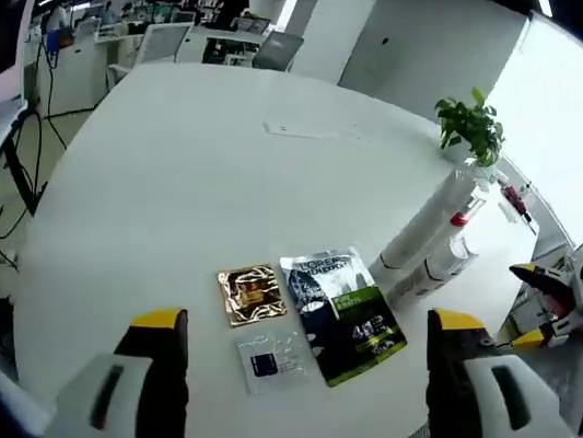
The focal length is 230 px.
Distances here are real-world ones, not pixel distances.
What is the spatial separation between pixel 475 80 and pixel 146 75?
2.826 meters

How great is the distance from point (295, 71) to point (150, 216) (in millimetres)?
2814

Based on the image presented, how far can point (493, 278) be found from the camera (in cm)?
36.8

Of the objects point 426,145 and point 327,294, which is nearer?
point 327,294

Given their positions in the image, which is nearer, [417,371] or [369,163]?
[417,371]

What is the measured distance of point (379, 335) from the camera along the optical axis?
0.233 meters

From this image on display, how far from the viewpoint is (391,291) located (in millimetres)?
272

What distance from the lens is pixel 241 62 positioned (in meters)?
1.777

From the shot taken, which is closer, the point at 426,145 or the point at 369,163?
the point at 369,163

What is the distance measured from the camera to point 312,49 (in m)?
2.214

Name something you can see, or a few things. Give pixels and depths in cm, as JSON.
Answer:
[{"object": "white table", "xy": [173, 165], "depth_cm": 32.9}]

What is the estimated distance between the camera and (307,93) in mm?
770

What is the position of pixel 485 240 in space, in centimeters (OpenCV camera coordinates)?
(53.1, 6.7, 46.9)

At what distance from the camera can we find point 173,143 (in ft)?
1.192

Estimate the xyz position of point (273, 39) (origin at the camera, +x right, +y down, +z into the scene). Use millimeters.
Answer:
(-202, -1689, 1707)

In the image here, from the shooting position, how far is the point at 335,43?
86.58 inches

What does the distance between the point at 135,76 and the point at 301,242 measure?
2.636 ft

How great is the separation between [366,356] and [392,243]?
138 mm
